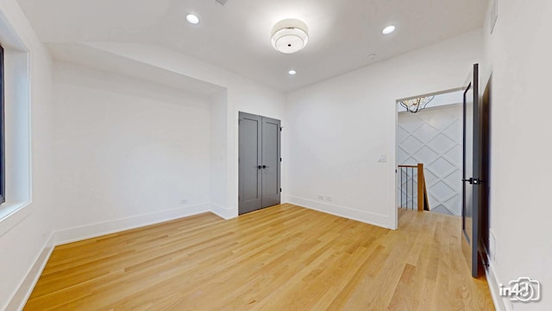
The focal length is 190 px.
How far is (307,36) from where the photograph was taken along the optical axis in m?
2.34

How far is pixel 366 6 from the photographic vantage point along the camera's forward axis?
6.84ft

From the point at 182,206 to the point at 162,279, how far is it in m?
2.05

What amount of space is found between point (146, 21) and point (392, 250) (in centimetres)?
415

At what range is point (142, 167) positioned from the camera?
3.32 meters

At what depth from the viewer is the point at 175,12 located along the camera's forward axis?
215cm

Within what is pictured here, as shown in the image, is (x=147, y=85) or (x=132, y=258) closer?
(x=132, y=258)

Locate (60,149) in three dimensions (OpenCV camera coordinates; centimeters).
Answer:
(-304, -9, 264)

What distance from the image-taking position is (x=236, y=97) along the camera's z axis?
3867mm

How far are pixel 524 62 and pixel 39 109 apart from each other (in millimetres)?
4210

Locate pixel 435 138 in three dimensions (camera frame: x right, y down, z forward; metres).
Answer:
(4.73, -0.50, 5.55)

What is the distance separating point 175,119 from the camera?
369 centimetres

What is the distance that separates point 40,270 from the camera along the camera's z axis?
1.95m

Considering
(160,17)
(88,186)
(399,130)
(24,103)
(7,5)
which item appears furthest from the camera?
(399,130)

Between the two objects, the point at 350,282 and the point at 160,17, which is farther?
the point at 160,17

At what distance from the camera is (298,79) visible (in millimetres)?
4129

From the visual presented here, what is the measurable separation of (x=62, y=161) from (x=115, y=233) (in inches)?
50.1

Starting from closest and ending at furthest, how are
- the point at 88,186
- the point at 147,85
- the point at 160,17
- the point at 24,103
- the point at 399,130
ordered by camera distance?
the point at 24,103 < the point at 160,17 < the point at 88,186 < the point at 147,85 < the point at 399,130

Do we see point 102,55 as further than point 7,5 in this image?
Yes

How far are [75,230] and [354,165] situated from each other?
461cm

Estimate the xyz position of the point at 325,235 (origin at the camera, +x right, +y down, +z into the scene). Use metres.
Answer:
(0.77, 1.24, 2.90)

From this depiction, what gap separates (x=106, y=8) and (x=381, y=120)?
3.94 meters

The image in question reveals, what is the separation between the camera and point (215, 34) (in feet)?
8.43
